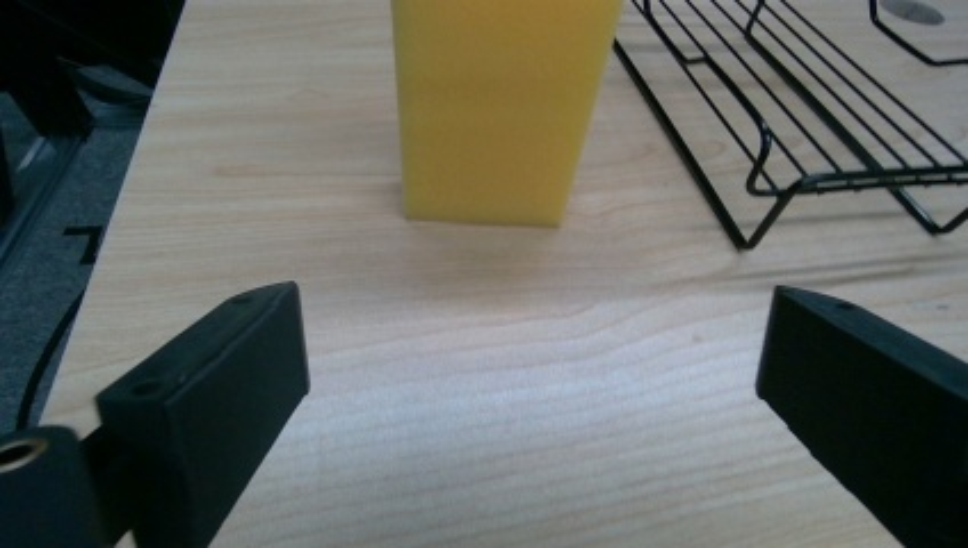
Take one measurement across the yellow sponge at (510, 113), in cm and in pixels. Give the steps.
Actual size ≈ 6.7 cm
Endpoints: (400, 113), (590, 113)
Size in pixels = 590 - 400 = 190 px
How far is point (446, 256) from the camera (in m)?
0.207
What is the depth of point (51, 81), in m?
1.023
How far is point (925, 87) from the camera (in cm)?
32.8
